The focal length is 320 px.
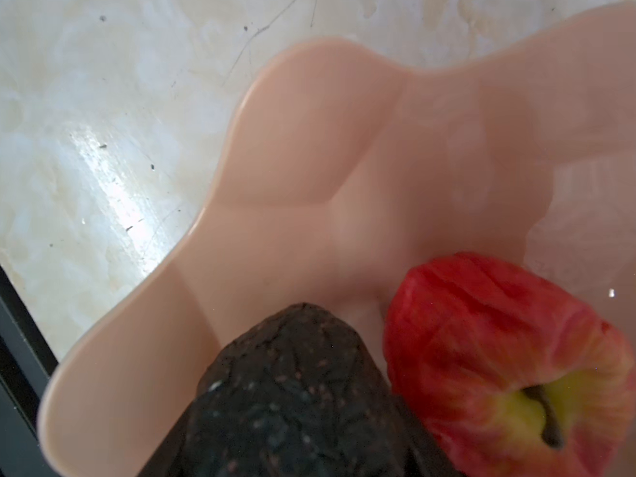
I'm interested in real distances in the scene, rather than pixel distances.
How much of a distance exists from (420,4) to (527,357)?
139 millimetres

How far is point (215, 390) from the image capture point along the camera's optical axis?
0.070m

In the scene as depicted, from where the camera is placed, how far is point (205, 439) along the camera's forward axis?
6.4 centimetres

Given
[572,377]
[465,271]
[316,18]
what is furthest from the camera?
[316,18]

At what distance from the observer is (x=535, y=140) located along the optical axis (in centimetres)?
11.8

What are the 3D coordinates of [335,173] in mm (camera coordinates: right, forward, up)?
(5, 112, 21)

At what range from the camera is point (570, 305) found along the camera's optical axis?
0.098 metres

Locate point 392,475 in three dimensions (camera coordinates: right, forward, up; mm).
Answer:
(14, 63, -41)

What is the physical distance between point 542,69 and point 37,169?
0.187 m

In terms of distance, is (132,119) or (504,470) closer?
(504,470)

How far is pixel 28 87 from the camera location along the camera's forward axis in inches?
4.87

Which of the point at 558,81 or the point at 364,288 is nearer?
the point at 558,81

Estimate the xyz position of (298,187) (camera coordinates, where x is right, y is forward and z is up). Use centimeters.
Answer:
(-0.7, 10.6, 1.6)

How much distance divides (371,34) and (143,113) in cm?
10.5

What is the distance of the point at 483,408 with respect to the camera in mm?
95

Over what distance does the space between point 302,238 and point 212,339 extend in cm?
4.6

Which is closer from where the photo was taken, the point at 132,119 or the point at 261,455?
the point at 261,455

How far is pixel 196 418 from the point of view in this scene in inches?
2.69

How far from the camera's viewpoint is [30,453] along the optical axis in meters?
0.139

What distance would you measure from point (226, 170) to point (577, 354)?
105mm

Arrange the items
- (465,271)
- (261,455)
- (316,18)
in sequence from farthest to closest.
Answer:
(316,18) > (465,271) > (261,455)

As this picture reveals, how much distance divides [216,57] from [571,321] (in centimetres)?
15.2

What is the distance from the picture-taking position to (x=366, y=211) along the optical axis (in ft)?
0.424
